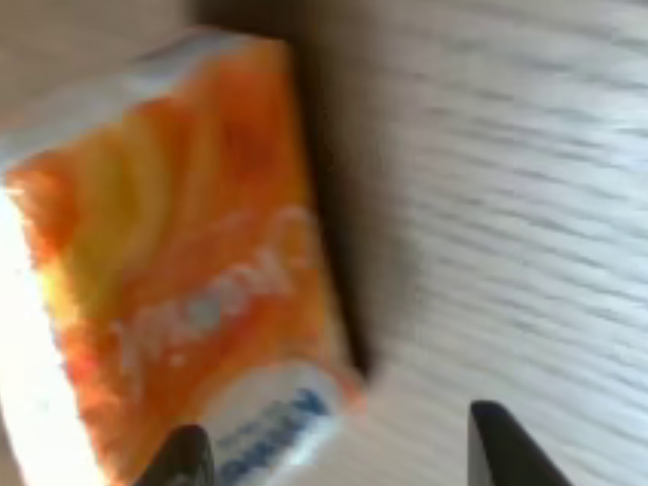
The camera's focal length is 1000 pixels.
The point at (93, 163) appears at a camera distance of 12.7 cm.
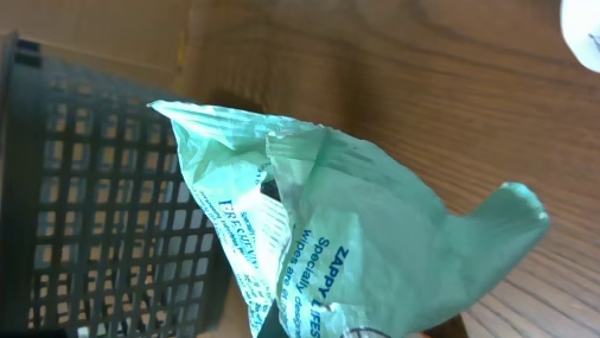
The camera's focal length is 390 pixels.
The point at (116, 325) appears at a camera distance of 46.6 cm.
